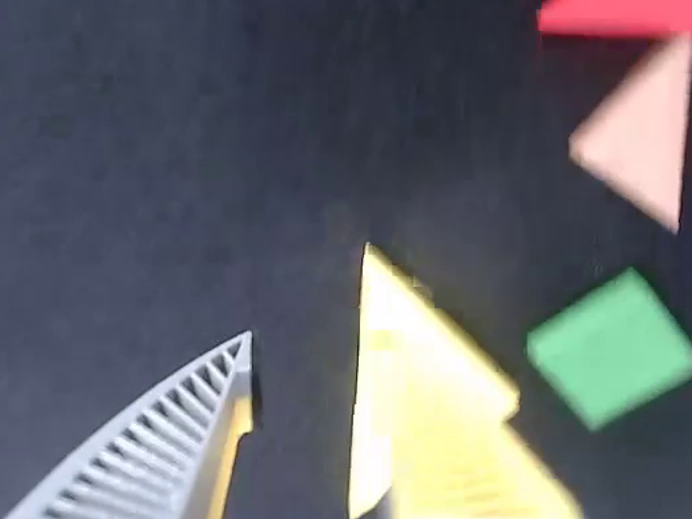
> How wide is the green square at (610, 346) where the fingers would close on it? Answer in a sentence.
A gripper closing on the green square at (610, 346) needs an opening of about 3.9 cm.
> Camera distance of the green square at (610, 346)? Answer in a sentence.
The camera depth at the green square at (610, 346) is 17.8 cm.
> From this vantage point, how far off is the tan triangle at (643, 138)? Answer in a sentence.
The distance between the camera and the tan triangle at (643, 138) comes out to 15.3 cm.
